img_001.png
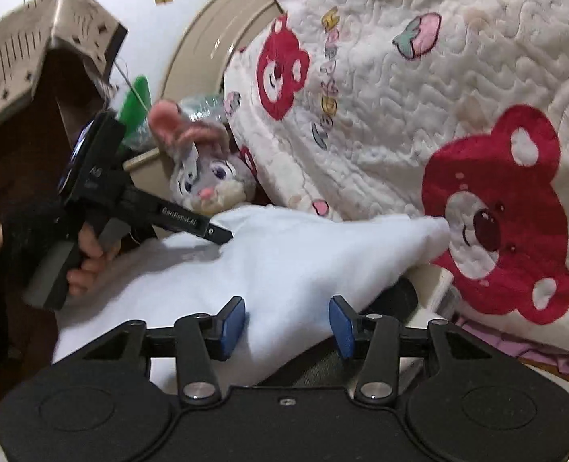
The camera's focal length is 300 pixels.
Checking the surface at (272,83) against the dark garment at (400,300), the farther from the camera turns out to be the surface at (272,83).
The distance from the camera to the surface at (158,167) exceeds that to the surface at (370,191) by 26.6 cm.
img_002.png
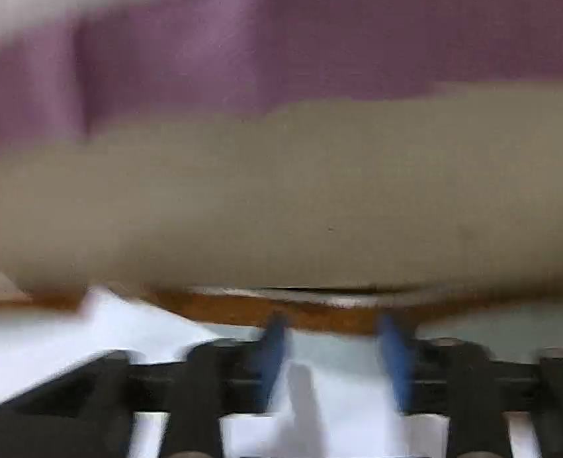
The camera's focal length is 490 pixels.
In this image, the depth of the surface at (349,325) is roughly 22.2 cm.
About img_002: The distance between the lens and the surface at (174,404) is 7.5 cm.
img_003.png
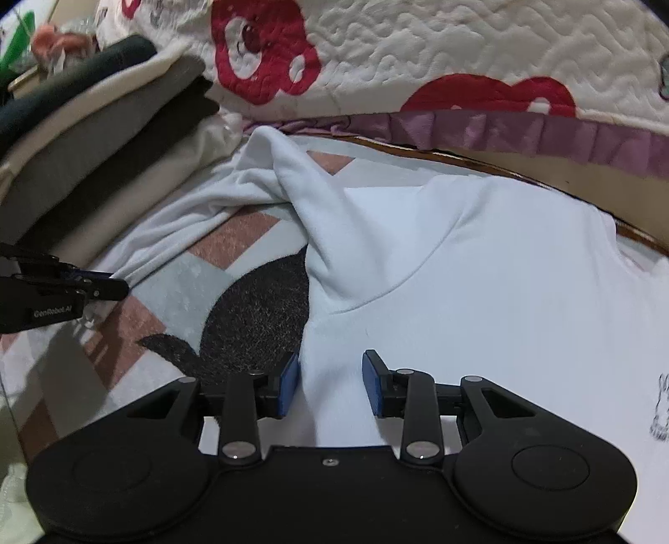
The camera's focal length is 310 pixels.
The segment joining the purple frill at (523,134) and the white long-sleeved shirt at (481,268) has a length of 18.1 cm.
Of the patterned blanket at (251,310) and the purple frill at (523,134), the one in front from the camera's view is the patterned blanket.
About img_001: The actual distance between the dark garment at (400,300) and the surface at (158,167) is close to 69.3 cm.
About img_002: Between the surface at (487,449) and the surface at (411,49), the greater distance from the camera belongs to the surface at (411,49).
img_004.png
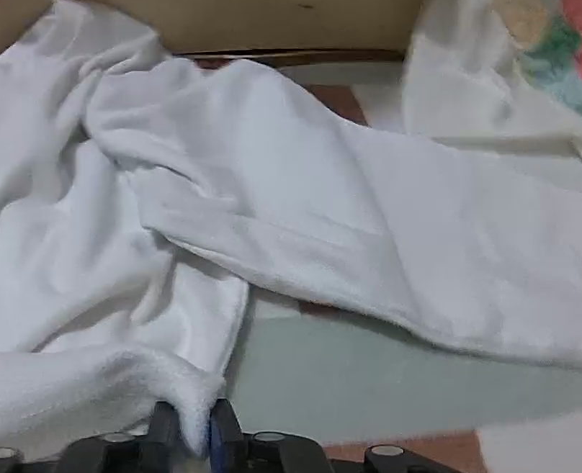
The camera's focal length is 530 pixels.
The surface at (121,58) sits 35.7 cm from the camera.
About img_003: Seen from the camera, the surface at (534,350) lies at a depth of 14.2 cm.
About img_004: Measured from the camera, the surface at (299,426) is 19.7 cm away.
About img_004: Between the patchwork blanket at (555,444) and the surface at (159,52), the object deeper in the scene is the surface at (159,52).
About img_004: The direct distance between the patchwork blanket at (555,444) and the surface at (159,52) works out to 35.6 cm.
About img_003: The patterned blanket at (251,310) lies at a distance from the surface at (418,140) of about 26.5 cm.
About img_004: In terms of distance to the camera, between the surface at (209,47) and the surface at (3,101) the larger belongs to the surface at (209,47).
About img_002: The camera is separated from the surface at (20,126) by 15.7 cm.
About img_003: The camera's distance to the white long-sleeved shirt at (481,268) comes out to 18.1 cm.
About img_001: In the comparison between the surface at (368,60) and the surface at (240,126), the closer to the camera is the surface at (368,60).
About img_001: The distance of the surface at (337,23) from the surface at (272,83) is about 24.3 cm.
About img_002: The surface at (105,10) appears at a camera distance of 13.5 cm.
